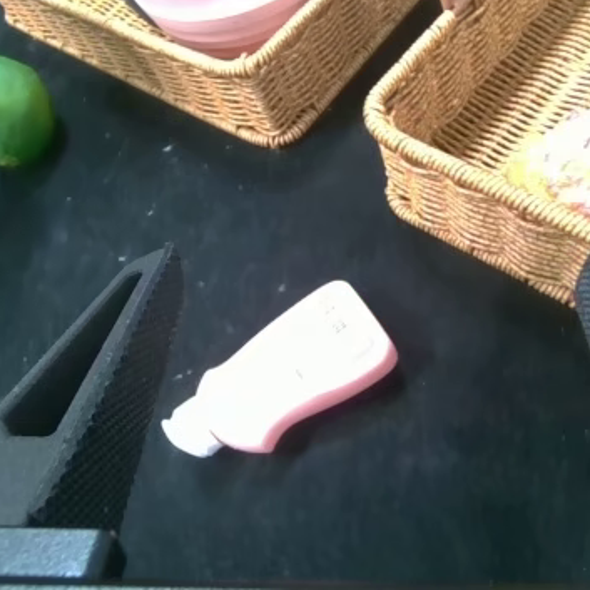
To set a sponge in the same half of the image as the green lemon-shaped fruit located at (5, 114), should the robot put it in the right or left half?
Left.
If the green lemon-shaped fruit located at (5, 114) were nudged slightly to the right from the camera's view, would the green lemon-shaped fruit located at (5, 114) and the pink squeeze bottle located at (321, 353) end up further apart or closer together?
Closer together.
